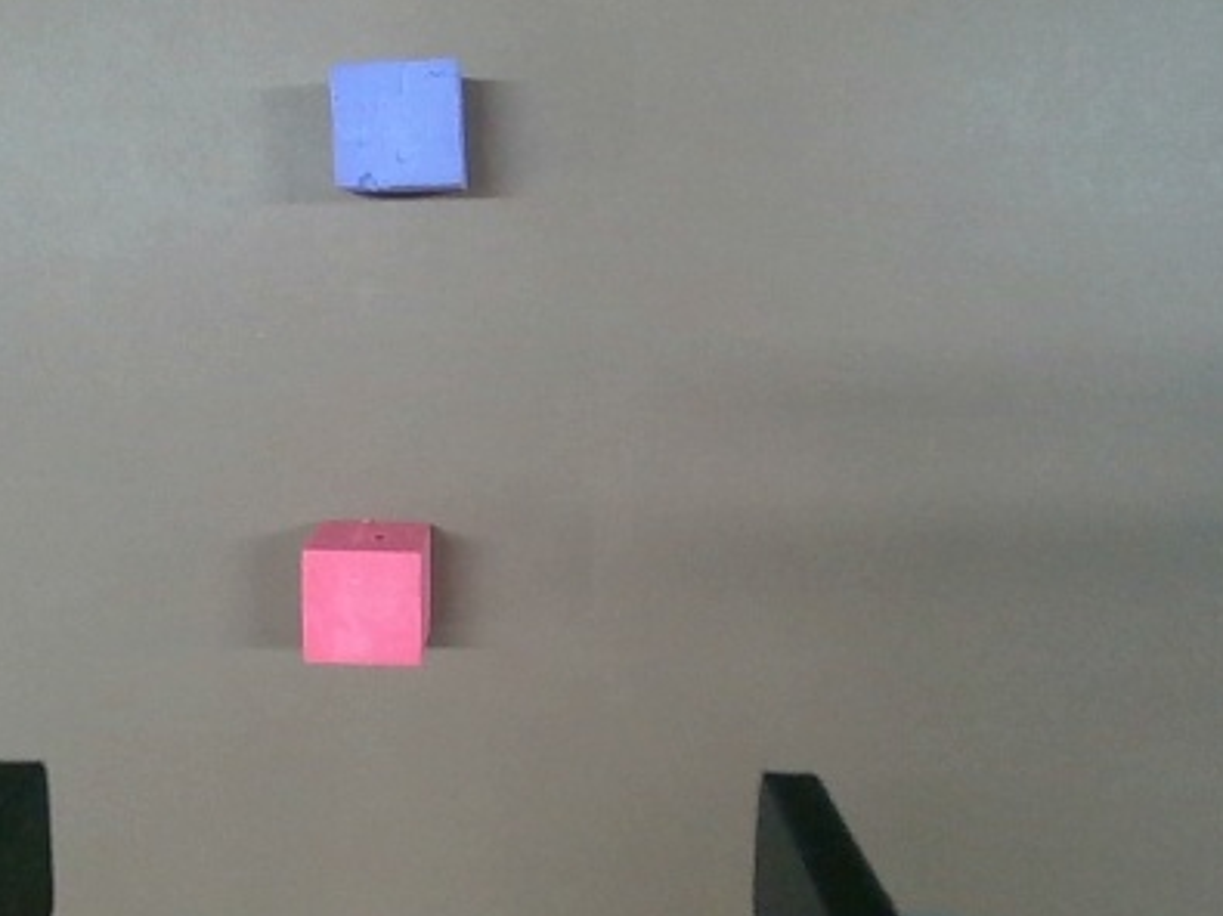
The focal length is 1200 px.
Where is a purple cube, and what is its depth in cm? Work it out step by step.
Pixel: (400, 131)
Endpoints: (332, 126), (465, 126)
Size in the image = 465 − 332 = 133 px
Actual size ≈ 6.4 cm
Depth = focal length × actual size / size in the image = 1200 × 6.4 / 133 = 57.7 cm
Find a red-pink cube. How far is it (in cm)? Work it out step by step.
Pixel: (366, 592)
Endpoints: (301, 594), (431, 594)
Size in the image = 431 − 301 = 130 px
Actual size ≈ 6.5 cm
Depth = focal length × actual size / size in the image = 1200 × 6.5 / 130 = 60.0 cm
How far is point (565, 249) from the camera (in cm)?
63.5
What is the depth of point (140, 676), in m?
0.668
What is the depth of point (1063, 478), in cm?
64.1
